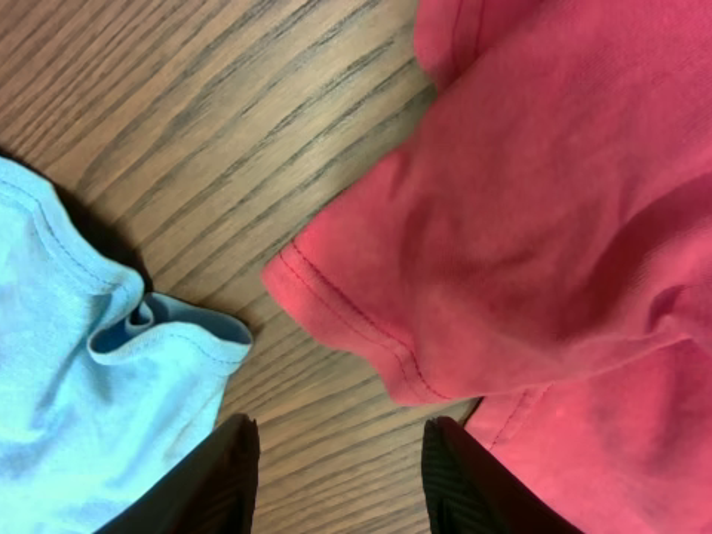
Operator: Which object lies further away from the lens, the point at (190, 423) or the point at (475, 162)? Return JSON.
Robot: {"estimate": "point at (190, 423)"}
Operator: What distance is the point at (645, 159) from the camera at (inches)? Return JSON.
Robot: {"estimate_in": 5.0}
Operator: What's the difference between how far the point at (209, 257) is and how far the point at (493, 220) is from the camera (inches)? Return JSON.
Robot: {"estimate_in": 1.2}
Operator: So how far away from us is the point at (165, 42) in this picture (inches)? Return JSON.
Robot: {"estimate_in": 5.8}
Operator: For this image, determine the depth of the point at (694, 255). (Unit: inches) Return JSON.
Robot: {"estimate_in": 5.1}
